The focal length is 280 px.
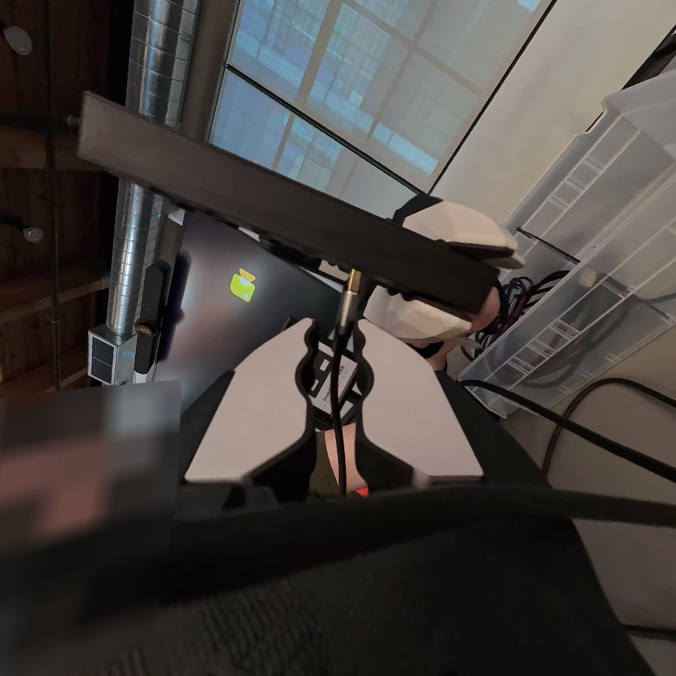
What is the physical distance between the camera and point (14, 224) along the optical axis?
213.9 cm

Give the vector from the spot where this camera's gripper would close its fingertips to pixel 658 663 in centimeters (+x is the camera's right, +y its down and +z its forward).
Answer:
(17.0, 17.8, 0.4)

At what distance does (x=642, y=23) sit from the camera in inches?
69.92

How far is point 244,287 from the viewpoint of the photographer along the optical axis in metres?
1.581

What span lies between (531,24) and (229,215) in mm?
3081

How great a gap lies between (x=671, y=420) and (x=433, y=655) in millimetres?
271

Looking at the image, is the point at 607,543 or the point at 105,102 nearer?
the point at 105,102

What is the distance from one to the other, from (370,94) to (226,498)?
9.928ft

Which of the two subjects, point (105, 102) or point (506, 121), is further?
point (506, 121)

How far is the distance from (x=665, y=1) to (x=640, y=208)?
3.058 m

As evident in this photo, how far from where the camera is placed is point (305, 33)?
7.270 ft

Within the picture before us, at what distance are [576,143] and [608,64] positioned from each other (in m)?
2.703

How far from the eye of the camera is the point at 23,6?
66.03 inches

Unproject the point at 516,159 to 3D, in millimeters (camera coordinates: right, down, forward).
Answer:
(1400, -1397, 2222)

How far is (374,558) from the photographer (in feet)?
0.155

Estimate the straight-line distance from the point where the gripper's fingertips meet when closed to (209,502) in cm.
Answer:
9.9

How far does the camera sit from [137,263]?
263.8 centimetres

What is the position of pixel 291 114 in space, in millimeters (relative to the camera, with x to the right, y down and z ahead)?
(-405, -1957, 2480)

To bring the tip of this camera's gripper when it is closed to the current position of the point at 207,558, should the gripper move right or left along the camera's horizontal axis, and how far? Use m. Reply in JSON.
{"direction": "left", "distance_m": 0.020}

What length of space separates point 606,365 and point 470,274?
0.765 feet

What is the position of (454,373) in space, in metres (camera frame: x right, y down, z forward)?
(0.202, 0.061, 0.492)

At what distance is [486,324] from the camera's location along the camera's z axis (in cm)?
20.8

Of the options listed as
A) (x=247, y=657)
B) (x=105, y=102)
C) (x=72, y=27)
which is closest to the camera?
(x=247, y=657)

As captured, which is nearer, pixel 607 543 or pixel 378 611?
pixel 378 611

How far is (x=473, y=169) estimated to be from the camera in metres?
2.317

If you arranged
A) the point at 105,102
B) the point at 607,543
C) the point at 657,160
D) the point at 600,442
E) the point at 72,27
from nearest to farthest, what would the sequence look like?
the point at 105,102
the point at 607,543
the point at 600,442
the point at 657,160
the point at 72,27

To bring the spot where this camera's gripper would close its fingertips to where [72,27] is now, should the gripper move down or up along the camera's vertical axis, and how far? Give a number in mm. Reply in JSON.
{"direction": "up", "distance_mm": 2064}
